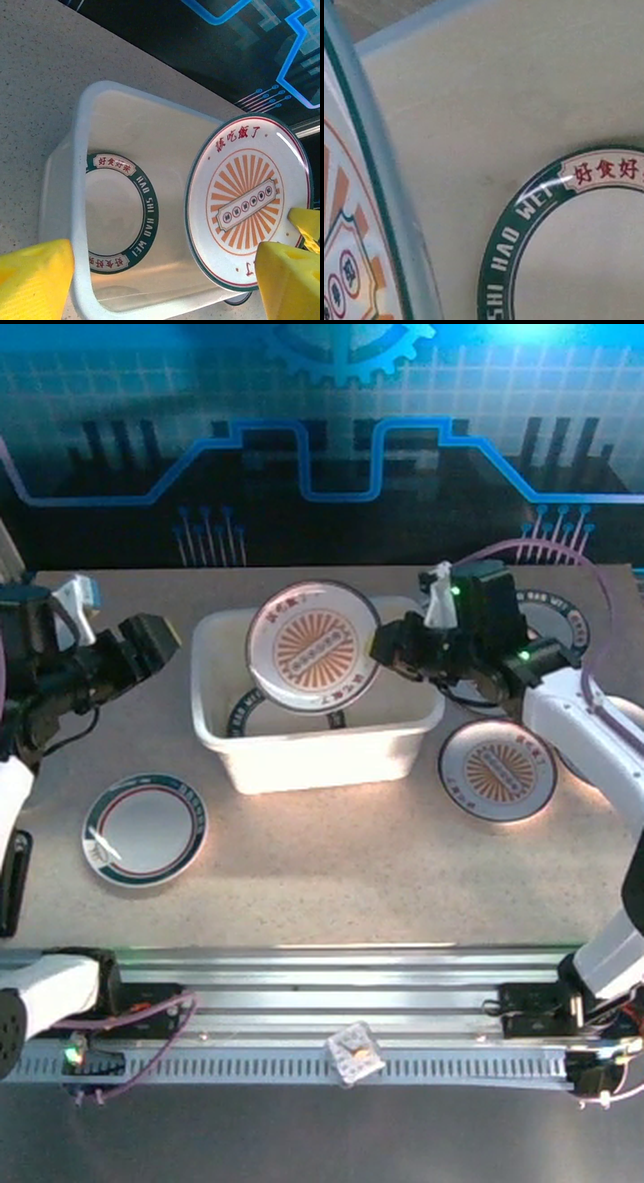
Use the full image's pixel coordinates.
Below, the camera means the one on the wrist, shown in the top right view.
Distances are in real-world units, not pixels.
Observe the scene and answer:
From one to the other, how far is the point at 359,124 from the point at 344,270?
7.6 centimetres

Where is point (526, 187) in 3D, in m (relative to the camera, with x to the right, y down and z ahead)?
(0.028, 0.019, 0.368)

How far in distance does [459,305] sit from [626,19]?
24.3cm

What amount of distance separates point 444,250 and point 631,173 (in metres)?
0.136

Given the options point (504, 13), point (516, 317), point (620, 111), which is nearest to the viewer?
point (504, 13)

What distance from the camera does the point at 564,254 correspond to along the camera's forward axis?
0.345 meters

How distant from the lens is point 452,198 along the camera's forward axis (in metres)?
0.378

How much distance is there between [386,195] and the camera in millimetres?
68

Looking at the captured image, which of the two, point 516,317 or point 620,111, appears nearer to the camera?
point 620,111

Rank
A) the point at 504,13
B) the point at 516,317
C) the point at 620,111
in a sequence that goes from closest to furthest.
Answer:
the point at 504,13, the point at 620,111, the point at 516,317

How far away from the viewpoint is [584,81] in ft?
0.876

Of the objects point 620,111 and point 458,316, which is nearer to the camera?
point 620,111

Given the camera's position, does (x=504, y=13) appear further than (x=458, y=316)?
No

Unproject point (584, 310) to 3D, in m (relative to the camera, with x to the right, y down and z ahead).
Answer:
(0.060, 0.090, 0.326)

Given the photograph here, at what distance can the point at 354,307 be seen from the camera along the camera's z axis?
13.6cm

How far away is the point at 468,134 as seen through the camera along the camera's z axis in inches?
13.38

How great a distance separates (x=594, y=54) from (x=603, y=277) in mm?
142

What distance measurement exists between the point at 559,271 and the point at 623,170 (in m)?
0.074

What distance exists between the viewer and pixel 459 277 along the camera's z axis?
0.384 metres

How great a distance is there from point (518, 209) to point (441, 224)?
0.175 ft

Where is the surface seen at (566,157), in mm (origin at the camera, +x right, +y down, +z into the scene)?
(51, -1, 352)

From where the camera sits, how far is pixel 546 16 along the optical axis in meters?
0.215

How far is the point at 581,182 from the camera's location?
34.4cm
